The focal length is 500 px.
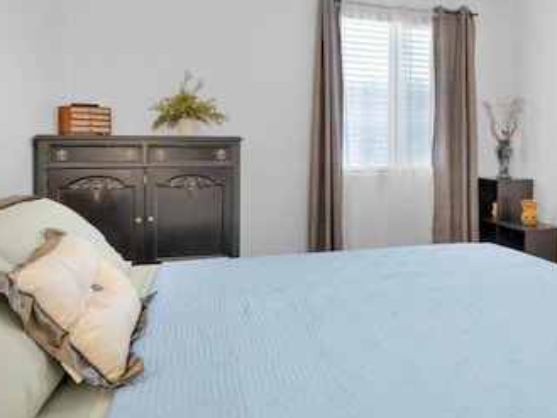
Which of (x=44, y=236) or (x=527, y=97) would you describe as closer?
(x=44, y=236)

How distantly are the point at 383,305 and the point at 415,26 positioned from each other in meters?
3.00

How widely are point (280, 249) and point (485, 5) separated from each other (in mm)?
2703

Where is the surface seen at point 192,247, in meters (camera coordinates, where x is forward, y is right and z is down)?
(3.13, -0.49, 0.22)

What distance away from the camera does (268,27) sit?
12.2 feet

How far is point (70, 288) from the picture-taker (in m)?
1.20

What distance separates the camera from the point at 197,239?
3.12 metres

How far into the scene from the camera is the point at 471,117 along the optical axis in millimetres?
3871

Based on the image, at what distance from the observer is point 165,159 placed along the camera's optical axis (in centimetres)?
305

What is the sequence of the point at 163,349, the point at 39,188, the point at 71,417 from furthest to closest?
the point at 39,188 → the point at 163,349 → the point at 71,417

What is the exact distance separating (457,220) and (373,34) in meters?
1.65

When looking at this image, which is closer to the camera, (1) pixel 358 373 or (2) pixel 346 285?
(1) pixel 358 373

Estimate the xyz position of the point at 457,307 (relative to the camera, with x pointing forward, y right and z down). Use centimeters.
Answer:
(152, 56, 30)

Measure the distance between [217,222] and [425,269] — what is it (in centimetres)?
151

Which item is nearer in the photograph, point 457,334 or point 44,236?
point 457,334

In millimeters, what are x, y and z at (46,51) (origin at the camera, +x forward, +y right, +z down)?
(3110, -1327, -934)

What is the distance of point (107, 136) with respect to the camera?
3027mm

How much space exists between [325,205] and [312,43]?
1.25 metres

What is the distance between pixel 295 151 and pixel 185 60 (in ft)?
3.37

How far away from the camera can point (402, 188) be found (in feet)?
13.1

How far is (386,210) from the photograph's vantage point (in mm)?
4000

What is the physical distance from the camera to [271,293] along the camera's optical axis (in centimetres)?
174

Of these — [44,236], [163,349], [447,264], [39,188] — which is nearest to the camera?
[163,349]
